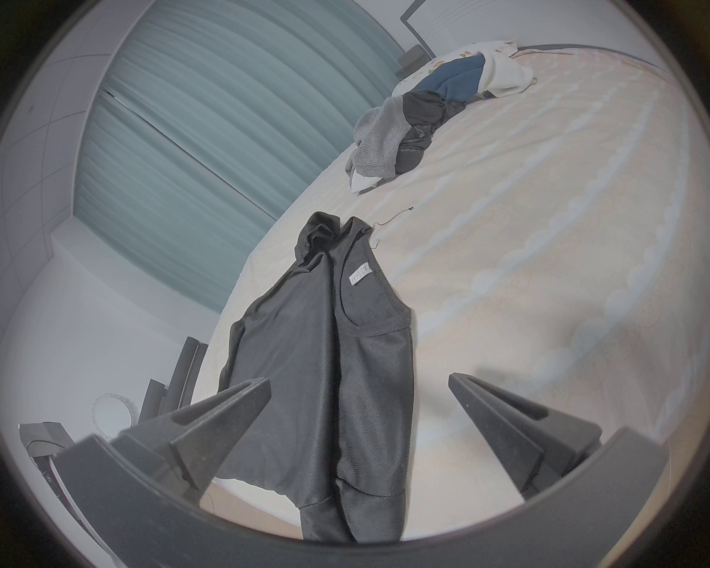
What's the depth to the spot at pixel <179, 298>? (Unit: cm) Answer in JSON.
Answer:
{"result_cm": 187.6}
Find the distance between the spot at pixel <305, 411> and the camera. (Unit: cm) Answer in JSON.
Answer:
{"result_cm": 17.4}
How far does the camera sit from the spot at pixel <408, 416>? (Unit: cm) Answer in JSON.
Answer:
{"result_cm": 11.5}
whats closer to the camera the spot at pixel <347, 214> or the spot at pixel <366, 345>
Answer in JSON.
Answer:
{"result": "spot at pixel <366, 345>"}
